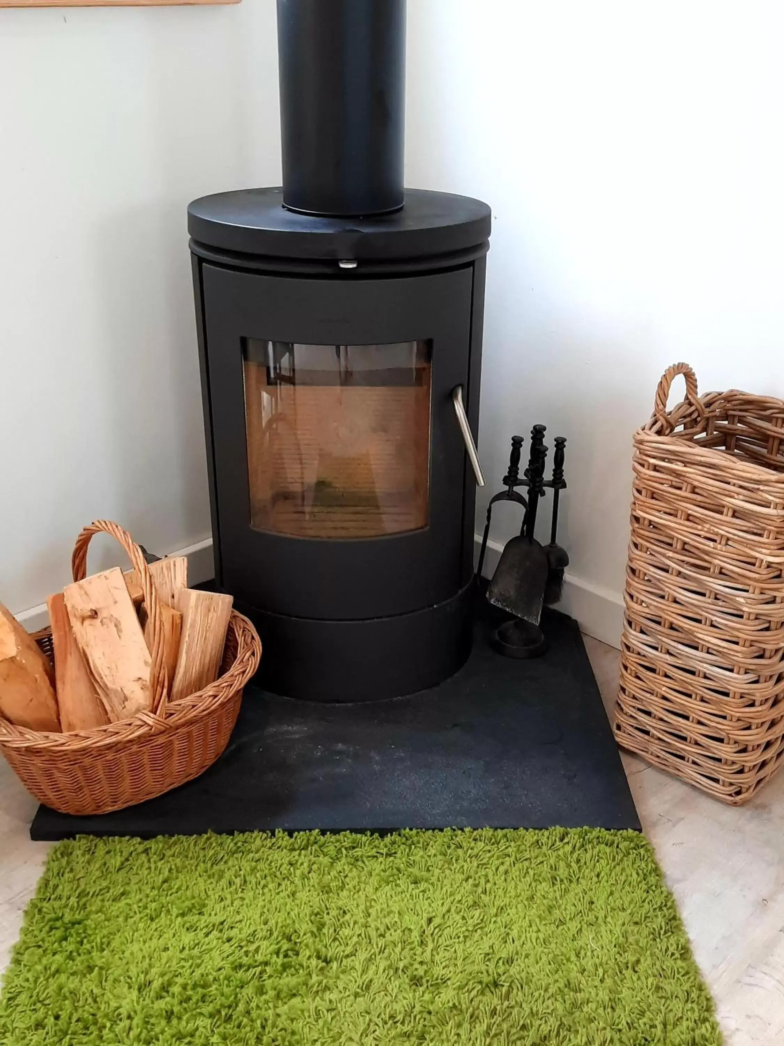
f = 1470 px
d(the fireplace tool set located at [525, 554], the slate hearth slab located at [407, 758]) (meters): 0.427
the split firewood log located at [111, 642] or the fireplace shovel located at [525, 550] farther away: fireplace shovel
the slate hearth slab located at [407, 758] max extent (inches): 35.3
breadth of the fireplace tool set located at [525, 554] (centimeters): 14.2
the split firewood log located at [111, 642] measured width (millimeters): 91
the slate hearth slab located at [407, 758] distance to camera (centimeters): 227.8
